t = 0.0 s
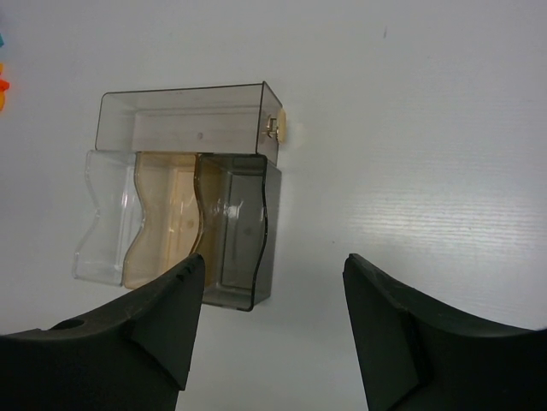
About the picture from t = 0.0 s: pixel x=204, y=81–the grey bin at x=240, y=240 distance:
219 mm
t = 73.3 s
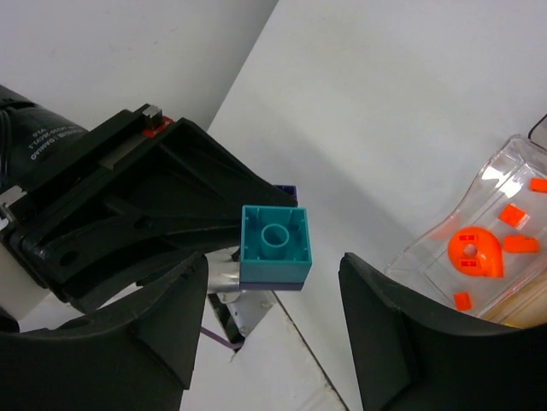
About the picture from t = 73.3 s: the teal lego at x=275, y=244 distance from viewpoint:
159 mm
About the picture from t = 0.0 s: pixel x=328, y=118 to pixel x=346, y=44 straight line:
90 mm
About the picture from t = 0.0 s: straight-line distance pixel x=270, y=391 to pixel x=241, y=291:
118 mm
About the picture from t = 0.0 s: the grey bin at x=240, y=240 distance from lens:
412 mm
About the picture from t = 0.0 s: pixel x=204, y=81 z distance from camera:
450 mm
